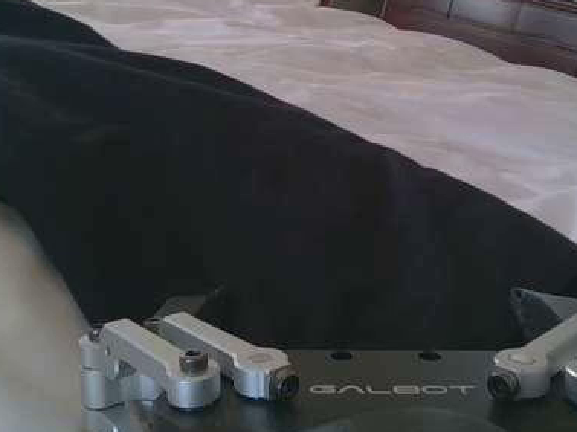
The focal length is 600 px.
Q1. Report the depth value at the black fabric at pixel (212, 188). I need it in cm.
A1. about 27.2 cm

Q2. Report the depth value at the surface at (43, 54). I need it in cm.
A2. about 33.4 cm

Q3. Report the depth value at the surface at (531, 125). I need it in cm.
A3. about 60.5 cm

Q4. Report the depth value at the surface at (380, 332). I need it in cm.
A4. about 22.5 cm

Q5. Report the depth value at the surface at (252, 266). I need it in cm.
A5. about 24.7 cm

Q6. Report the depth value at the surface at (55, 324). I need it in cm.
A6. about 21.2 cm

Q7. Of the surface at (446, 142) and the surface at (571, 257), which lies nearer to the camera?
A7. the surface at (571, 257)

